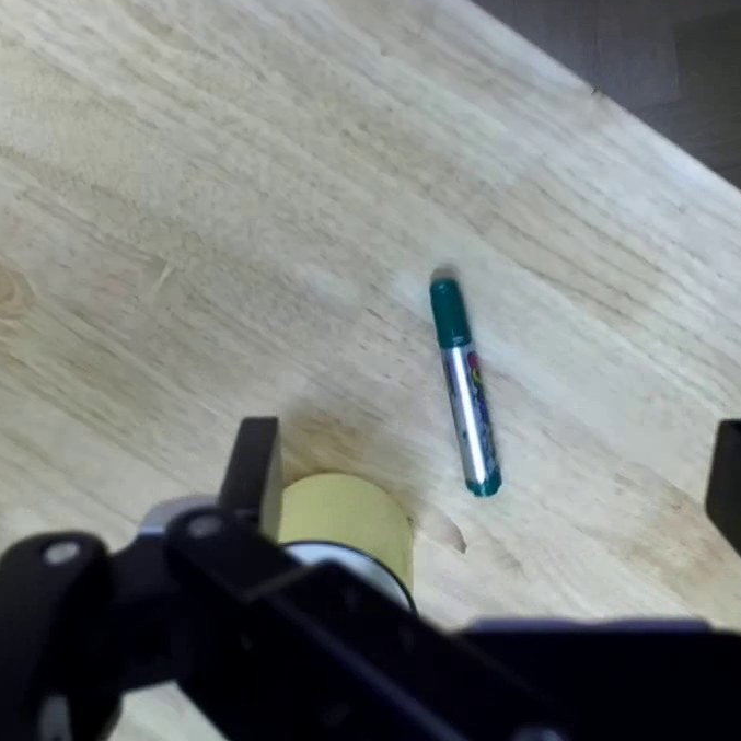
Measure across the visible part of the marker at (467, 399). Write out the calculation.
Actual span ≈ 12.1 cm
Opposite edges: (441, 269), (487, 496)
Span in the image = √((487 − 441)² + (496 − 269)²) = 232 px
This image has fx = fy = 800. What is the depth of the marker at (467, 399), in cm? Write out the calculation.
Depth = focal length × actual span / span in the image = 800 × 12.1 / 232 = 41.7 cm
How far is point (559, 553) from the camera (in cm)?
45.2
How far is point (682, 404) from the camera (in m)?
0.42
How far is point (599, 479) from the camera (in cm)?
43.6
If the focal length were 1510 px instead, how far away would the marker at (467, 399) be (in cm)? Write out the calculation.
Depth = focal length × actual span / span in the image = 1510 × 12.1 / 232 = 78.8 cm
